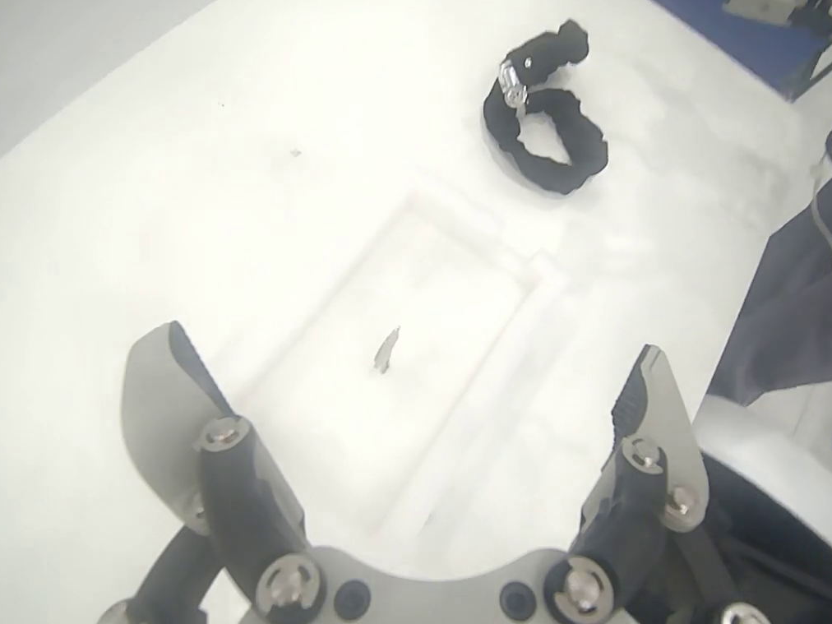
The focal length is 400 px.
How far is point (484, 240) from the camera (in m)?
0.347
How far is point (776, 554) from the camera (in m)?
0.676
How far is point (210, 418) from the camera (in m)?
0.089
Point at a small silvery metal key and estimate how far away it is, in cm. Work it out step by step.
Location: (383, 353)
Opposite edges: (378, 370), (391, 331)
Span in the image = sqrt((391 - 378)**2 + (370 - 331)**2) = 41 px
Actual span ~ 3.1 cm
Distance = focal length * actual span / span in the image = 400 * 3.1 / 41 = 30.2 cm
